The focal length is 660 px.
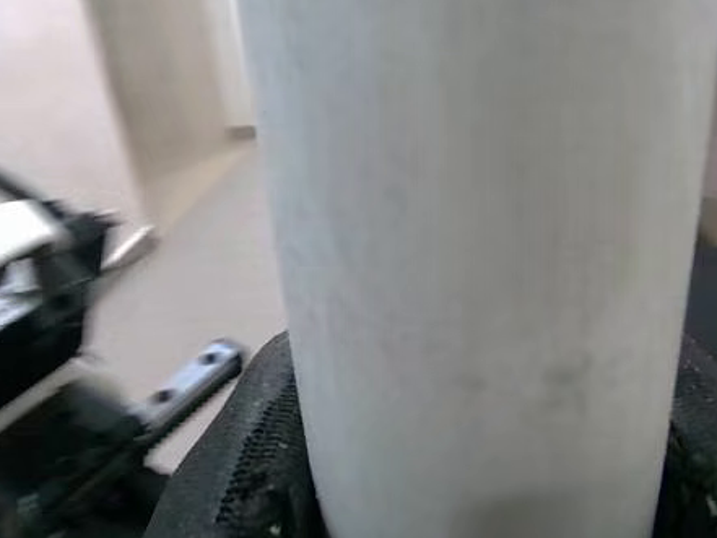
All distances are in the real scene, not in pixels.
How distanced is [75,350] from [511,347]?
0.587ft

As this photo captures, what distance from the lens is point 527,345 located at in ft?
0.166

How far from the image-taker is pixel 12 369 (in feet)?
0.604

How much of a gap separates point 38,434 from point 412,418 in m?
0.174

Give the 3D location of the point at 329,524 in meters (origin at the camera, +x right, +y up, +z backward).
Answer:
(-0.003, -0.024, -0.064)

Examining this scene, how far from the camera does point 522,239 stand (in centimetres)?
4.9

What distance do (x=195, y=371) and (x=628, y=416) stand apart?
197 millimetres

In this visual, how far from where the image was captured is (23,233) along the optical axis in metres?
0.179

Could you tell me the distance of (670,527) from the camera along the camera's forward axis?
0.060 m

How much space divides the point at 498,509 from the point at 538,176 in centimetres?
2.8

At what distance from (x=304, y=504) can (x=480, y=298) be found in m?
0.028

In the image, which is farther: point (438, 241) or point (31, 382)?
point (31, 382)

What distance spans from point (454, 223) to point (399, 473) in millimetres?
22

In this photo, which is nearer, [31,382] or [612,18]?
[612,18]

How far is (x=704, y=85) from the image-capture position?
5.2 centimetres

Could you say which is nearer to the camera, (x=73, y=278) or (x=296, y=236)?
(x=296, y=236)

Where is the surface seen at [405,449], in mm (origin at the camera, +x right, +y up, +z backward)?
(4, -15, -55)

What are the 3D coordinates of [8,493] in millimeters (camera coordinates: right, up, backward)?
(-93, -60, -184)

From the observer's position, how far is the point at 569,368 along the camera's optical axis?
0.051m

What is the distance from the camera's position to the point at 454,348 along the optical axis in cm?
5.1

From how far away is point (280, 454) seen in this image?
0.064 metres
